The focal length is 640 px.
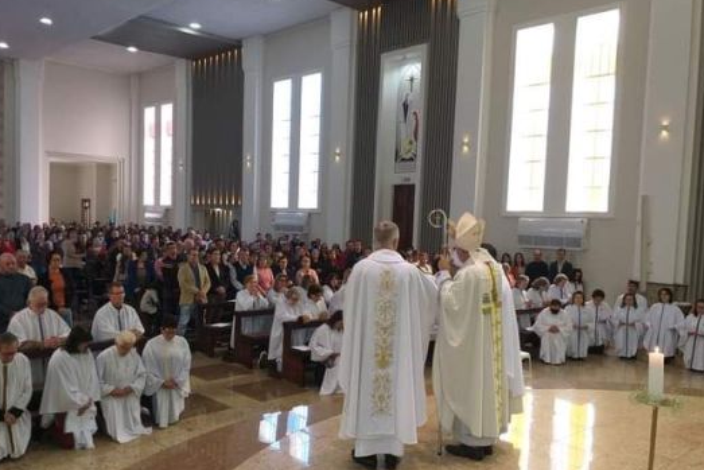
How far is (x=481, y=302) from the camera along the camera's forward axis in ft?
15.9

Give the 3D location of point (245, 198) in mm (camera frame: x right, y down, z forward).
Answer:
(-3240, -1108, 19465)

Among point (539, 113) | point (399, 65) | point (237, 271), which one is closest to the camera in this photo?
point (237, 271)

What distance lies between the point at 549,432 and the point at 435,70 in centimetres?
1029

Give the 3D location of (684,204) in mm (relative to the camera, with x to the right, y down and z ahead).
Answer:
(5472, -511, 10657)

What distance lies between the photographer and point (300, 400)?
22.5 ft

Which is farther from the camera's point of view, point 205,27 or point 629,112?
point 205,27

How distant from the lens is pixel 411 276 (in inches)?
187

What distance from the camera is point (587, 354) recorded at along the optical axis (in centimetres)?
996

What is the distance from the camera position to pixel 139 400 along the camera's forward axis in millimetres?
5871

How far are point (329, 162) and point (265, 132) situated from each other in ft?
10.3

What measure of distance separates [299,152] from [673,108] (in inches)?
400

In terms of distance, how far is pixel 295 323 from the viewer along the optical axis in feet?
25.3

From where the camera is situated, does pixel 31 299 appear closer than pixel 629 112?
Yes

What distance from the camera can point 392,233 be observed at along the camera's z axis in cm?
474

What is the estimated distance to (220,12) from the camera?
16.9 metres

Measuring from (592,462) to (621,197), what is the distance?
7.70m

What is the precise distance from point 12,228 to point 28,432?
13.5 metres

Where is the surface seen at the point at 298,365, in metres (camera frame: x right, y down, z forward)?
(-0.64, 1.54, 7.57)

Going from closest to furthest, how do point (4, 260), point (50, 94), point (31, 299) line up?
1. point (31, 299)
2. point (4, 260)
3. point (50, 94)

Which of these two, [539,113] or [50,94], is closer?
[539,113]

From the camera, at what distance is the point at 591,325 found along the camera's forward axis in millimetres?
9889

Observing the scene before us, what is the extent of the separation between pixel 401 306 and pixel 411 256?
653cm
